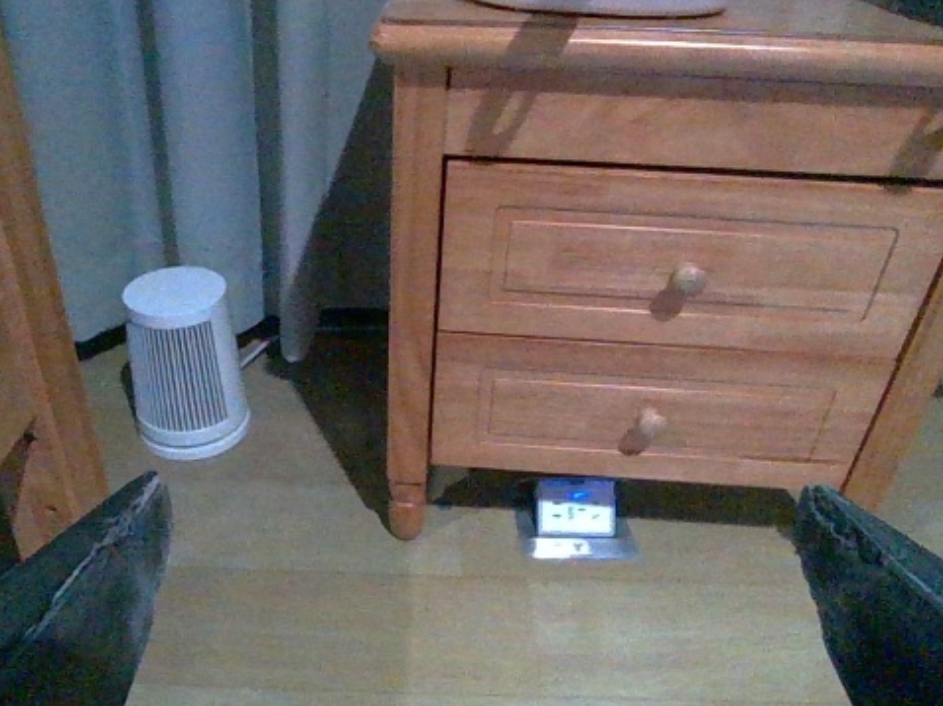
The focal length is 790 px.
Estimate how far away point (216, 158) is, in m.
0.893
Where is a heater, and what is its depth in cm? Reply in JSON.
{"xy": [186, 361], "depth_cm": 85.5}
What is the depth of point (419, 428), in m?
0.741
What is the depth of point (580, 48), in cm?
53.9
